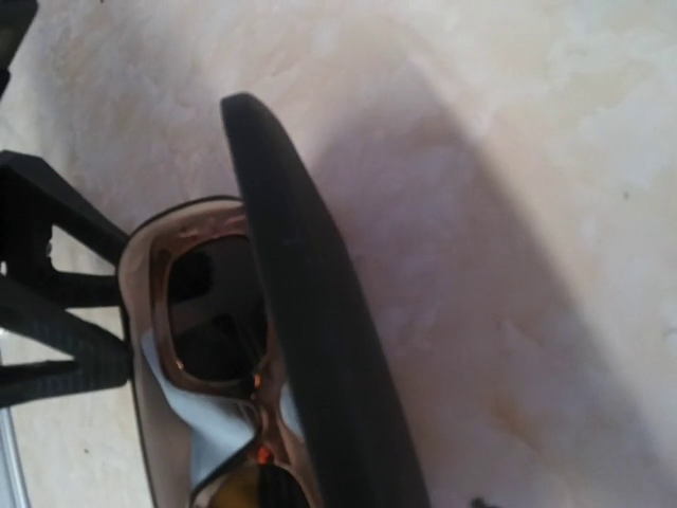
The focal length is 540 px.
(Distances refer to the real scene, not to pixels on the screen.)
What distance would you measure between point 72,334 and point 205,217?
0.185 ft

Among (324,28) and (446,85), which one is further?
(324,28)

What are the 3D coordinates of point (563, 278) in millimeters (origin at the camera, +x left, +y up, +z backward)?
(-62, -6, -138)

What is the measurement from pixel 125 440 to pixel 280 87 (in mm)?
166

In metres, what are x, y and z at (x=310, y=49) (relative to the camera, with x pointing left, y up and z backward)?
(0.009, 0.082, -0.209)

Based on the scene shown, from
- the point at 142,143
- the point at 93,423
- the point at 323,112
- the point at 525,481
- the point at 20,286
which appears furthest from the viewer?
the point at 142,143

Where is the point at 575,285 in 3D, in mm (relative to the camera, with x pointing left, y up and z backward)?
(-64, -8, -136)

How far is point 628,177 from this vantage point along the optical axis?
5.24 inches

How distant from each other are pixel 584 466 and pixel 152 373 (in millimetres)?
124

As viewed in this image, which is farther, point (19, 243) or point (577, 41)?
point (19, 243)

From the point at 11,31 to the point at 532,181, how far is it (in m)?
0.17

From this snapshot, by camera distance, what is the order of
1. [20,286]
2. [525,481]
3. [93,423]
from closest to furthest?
[525,481], [20,286], [93,423]

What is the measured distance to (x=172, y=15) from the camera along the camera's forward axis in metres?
0.27

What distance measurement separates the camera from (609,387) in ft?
0.41

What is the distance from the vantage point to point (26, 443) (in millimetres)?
272

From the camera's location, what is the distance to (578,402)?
129 mm

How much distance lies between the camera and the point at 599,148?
13.9cm

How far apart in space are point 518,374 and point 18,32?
0.18 meters

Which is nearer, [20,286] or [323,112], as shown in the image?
[20,286]

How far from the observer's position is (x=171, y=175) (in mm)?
241

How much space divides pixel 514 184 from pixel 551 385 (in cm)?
5.8

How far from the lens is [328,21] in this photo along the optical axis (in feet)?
0.68

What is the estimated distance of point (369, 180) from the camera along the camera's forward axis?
0.589ft
